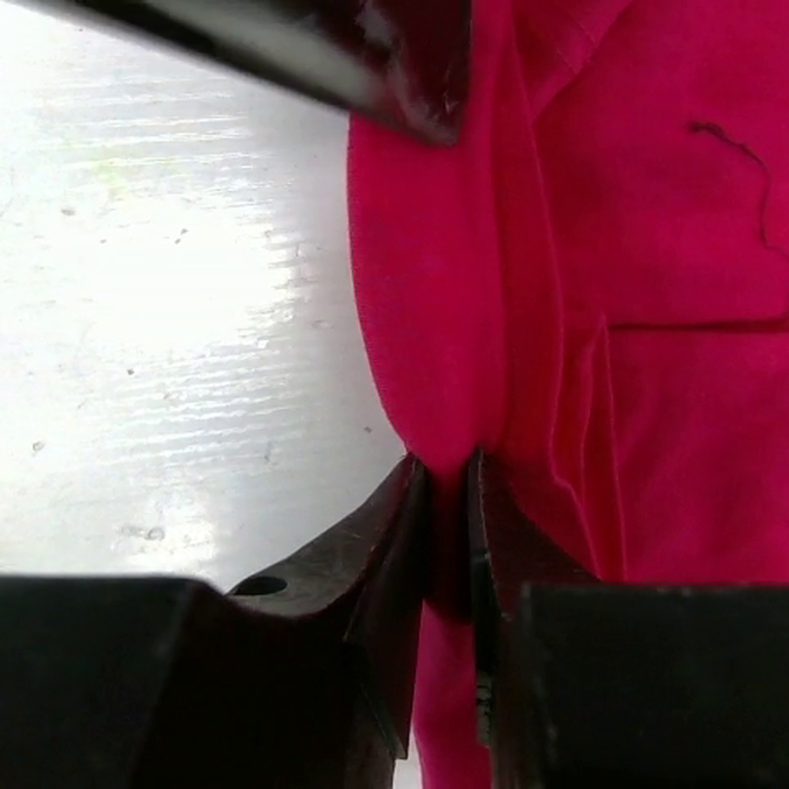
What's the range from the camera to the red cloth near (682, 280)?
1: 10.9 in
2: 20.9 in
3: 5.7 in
3
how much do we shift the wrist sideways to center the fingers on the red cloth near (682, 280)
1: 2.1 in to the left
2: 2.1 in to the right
2
